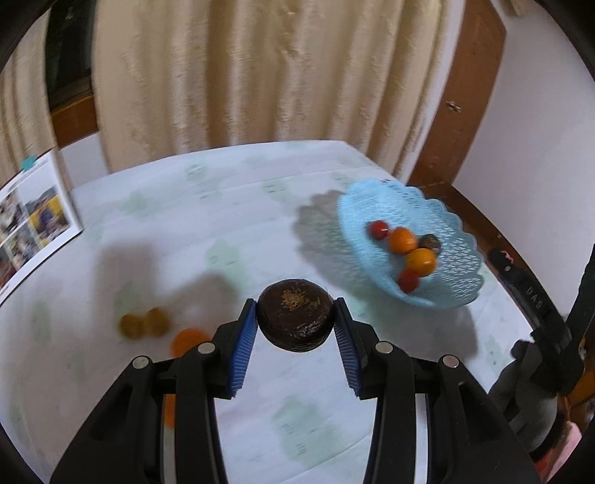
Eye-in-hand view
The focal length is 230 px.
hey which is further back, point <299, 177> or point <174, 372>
point <299, 177>
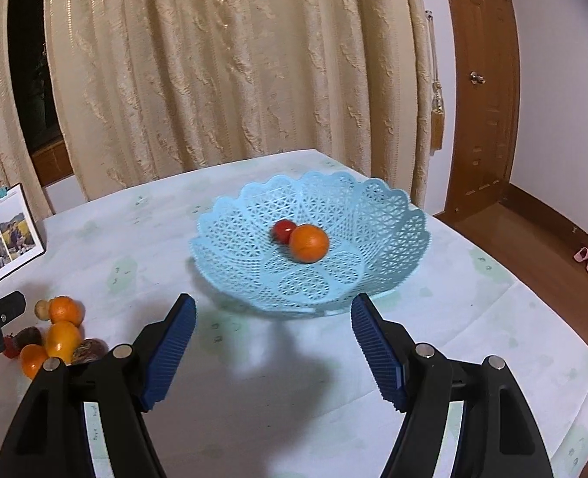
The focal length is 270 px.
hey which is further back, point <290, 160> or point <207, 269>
point <290, 160>
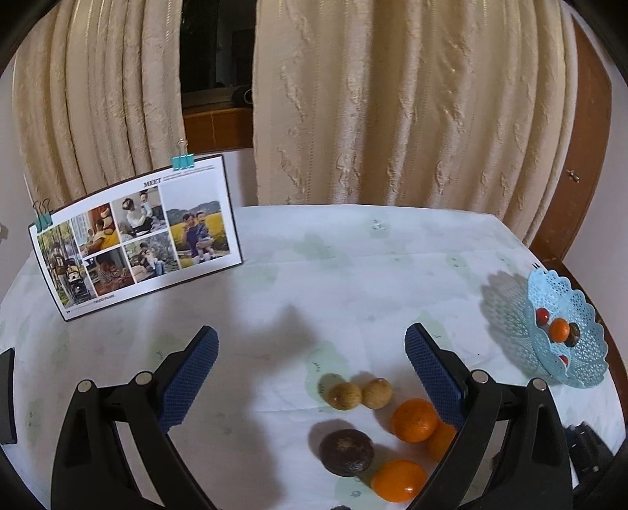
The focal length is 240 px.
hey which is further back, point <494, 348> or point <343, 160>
point <343, 160>
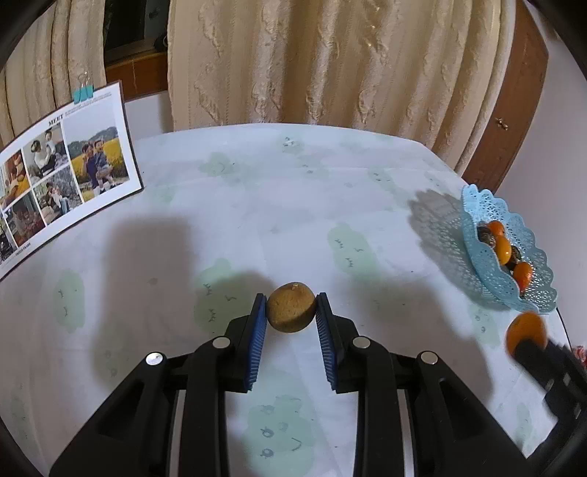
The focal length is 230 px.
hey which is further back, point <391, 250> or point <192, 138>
point <192, 138>
